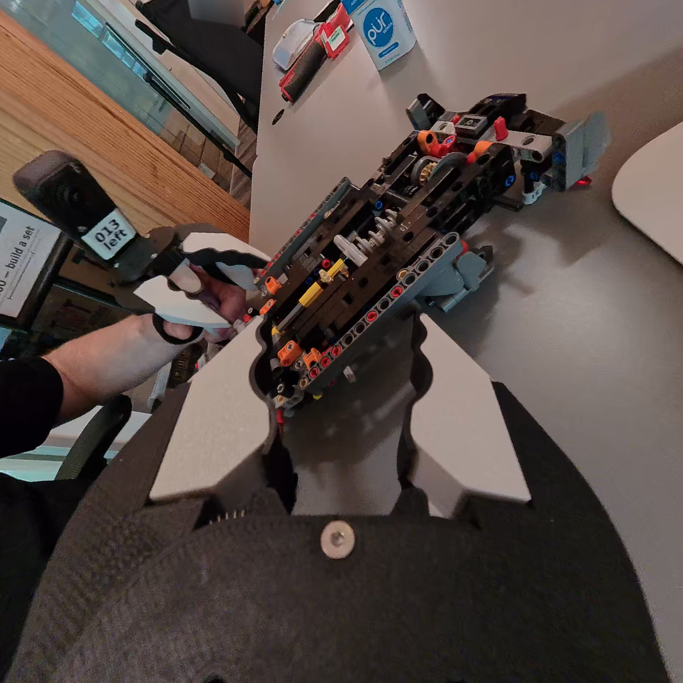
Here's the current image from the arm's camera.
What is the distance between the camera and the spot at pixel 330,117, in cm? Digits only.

39.1

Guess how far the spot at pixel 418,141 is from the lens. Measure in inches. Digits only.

6.8

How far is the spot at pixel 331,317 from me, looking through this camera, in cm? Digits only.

15.3

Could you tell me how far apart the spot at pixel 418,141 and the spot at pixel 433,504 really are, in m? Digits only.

0.193

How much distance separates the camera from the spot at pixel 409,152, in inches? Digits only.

7.0

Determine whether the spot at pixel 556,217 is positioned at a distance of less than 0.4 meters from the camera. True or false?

True

